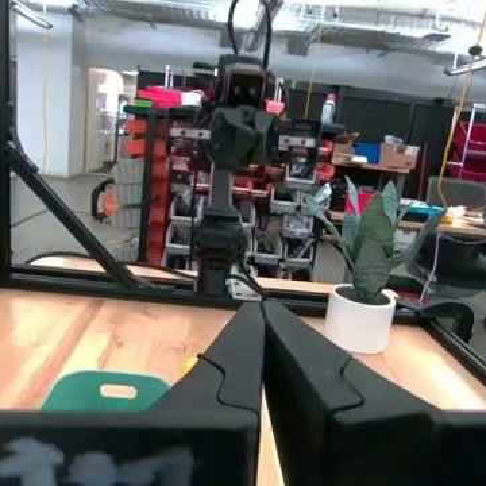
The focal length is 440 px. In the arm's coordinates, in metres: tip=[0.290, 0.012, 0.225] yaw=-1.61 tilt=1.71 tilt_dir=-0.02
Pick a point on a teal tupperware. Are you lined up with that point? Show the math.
Teal tupperware: pixel (107, 392)
Spot straight below the gripper: below the image
Offset right in the image ≈ -0.099 m
Offset up in the image ≈ 0.268 m
Image right, in the arm's axes = (cos(yaw), sin(yaw)) = (cos(-1.61), sin(-1.61)) = (-0.039, -0.999)
Image up, in the arm's axes = (-sin(yaw), cos(yaw)) = (0.999, -0.039)
Move = offset right · image right + offset up · image up = -0.099 · (-0.039, -0.999) + 0.268 · (0.999, -0.039) = (0.272, 0.088) m
New position = tip + move = (0.290, 0.012) + (0.272, 0.088) = (0.562, 0.100) m
Length of the move = √(0.272² + 0.088²) = 0.286 m
Lined up (within 0.02 m)? 0.286 ≥ 0.02, so no
